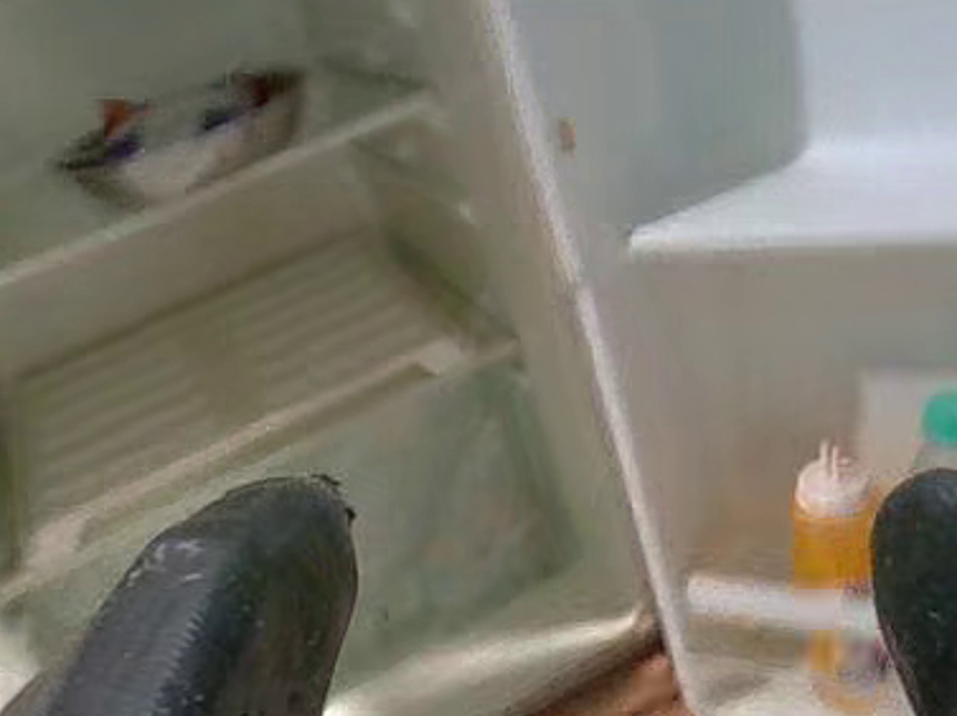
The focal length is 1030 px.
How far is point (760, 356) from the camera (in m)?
0.525
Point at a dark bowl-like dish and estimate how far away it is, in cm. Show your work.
Location: (181, 135)
Endpoints: (59, 169), (301, 112)
Span in pixels = sqrt((301 - 59)^2 + (169 - 112)^2) = 249 px
Physical span: about 13.7 cm
Depth = focal length * physical span / span in pixels = 1030 * 13.7 / 249 = 56.7 cm
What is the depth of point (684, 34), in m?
0.452
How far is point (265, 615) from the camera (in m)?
0.074
